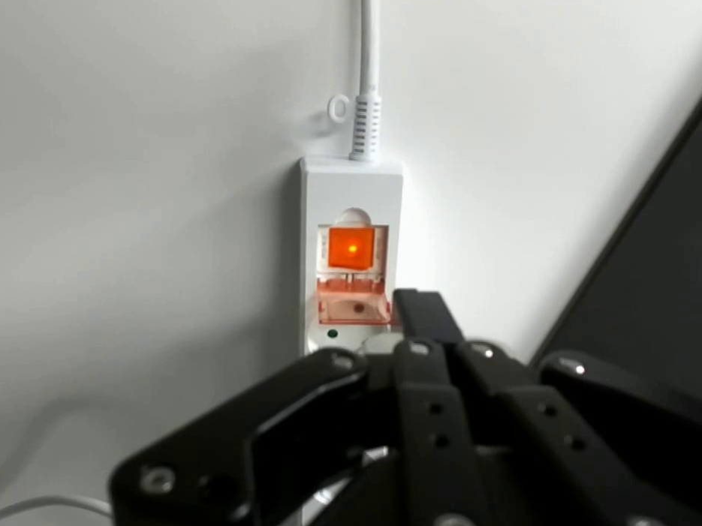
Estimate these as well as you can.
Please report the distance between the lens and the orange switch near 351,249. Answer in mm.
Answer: around 272 millimeters
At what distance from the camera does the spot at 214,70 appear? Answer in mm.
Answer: around 268 millimeters
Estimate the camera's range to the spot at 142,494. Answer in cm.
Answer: around 8.0 centimeters
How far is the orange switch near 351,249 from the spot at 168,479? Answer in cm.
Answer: around 19.5 centimeters
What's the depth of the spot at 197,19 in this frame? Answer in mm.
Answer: around 261 millimeters
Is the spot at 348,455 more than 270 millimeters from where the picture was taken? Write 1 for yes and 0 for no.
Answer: 0
